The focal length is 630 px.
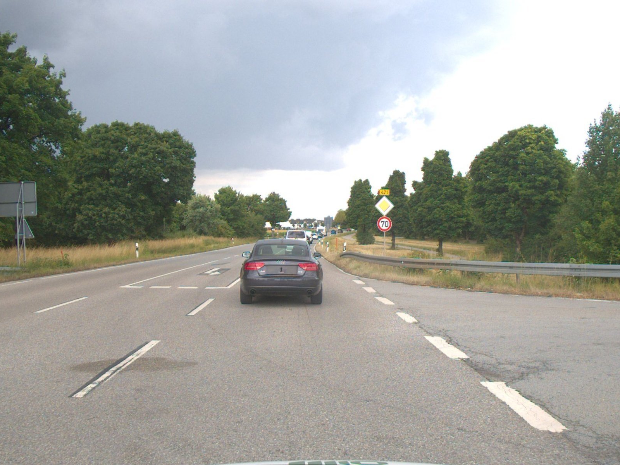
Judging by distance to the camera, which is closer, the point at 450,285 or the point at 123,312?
the point at 123,312

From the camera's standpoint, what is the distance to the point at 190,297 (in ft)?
50.0

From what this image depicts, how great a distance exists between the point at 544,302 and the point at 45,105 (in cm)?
2670

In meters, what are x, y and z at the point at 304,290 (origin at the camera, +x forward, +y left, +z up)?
(12.77, 0.12, -1.12)

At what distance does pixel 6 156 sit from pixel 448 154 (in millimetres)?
45488

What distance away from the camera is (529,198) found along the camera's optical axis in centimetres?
4342

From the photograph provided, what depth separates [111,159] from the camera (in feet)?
161

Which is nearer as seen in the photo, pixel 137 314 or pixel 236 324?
pixel 236 324

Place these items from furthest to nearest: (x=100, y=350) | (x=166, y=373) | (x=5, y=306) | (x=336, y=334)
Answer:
1. (x=5, y=306)
2. (x=336, y=334)
3. (x=100, y=350)
4. (x=166, y=373)

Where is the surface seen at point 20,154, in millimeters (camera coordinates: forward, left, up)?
(29817, 13842, 3540)

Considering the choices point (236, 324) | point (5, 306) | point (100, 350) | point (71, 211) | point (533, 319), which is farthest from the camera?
point (71, 211)

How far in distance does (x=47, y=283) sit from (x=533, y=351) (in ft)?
49.9

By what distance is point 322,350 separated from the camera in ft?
27.2

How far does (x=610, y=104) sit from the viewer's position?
38.1 m

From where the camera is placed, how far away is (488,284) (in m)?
17.6

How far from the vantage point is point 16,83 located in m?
30.1

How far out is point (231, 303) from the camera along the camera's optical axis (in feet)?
45.5

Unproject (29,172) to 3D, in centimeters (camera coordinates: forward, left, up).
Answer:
(3106, 1398, 286)

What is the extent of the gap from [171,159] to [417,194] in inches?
1045

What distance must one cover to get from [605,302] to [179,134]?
44.3 meters

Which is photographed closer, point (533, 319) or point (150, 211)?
point (533, 319)

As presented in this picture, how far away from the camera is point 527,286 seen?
16.9 m

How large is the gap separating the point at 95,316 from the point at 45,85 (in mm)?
22704
